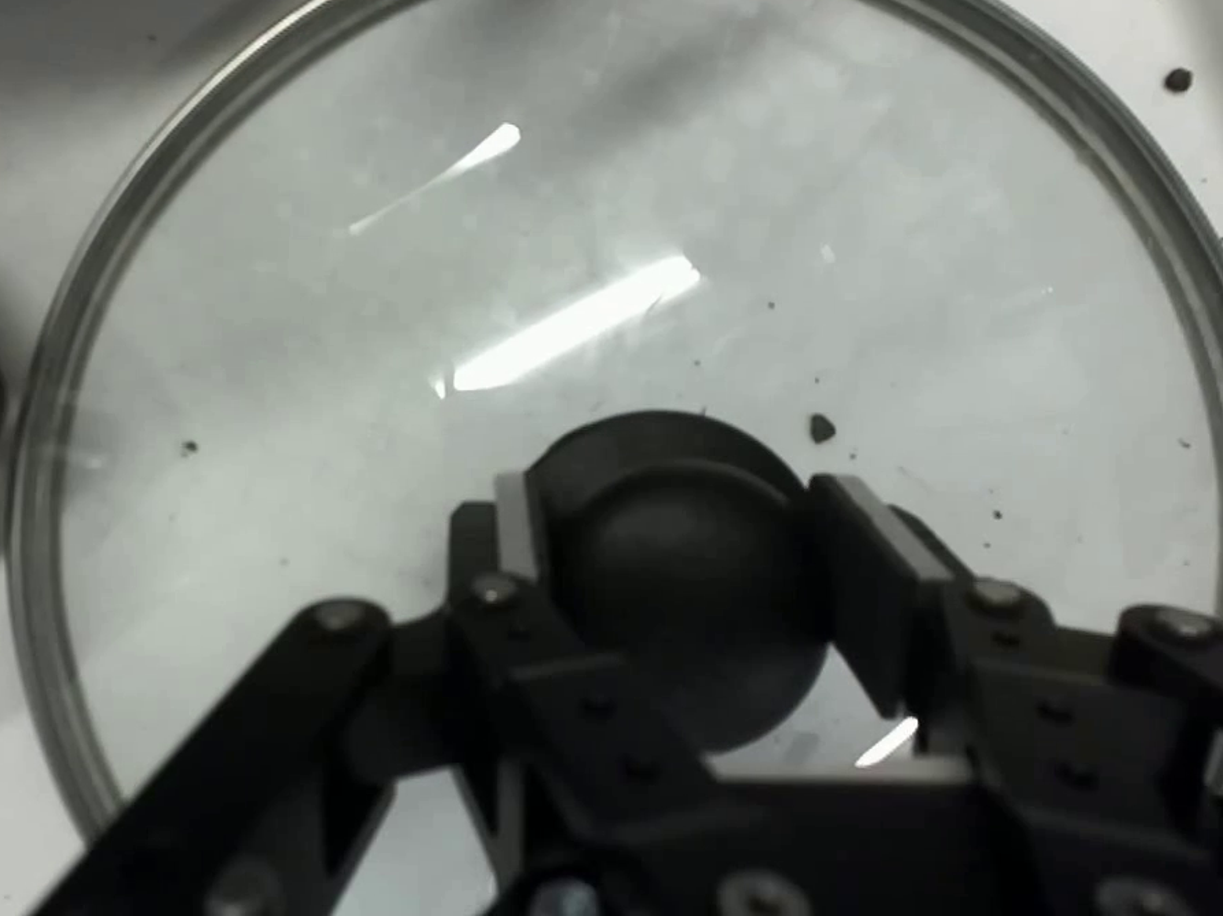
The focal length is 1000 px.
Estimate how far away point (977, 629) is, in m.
0.120
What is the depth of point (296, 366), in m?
0.211
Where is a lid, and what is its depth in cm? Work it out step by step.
Position in the image: (604, 174)
Edges: (24, 423), (1209, 230)
Apparent size = √((1209 − 24)² + (423 − 230)²) = 1201 px
True size ≈ 24.3 cm
Distance from the camera = focal length × true size / apparent size = 1000 × 24.3 / 1201 = 20.2 cm
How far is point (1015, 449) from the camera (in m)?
0.208
